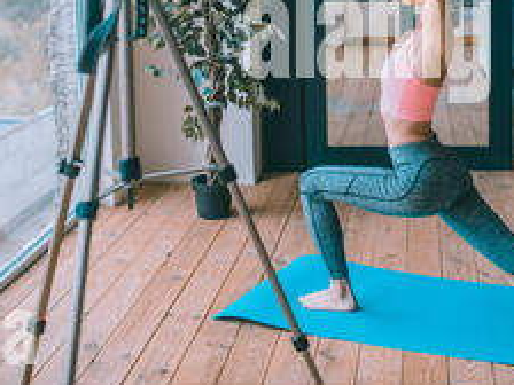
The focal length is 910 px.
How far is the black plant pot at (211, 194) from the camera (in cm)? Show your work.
Opposite edges: (204, 174), (204, 220)
Actual span ≈ 18.6 cm
Apparent span = 220 - 174 = 46 px
Distance from the camera = focal length * actual span / apparent span = 910 * 18.6 / 46 = 368.0 cm
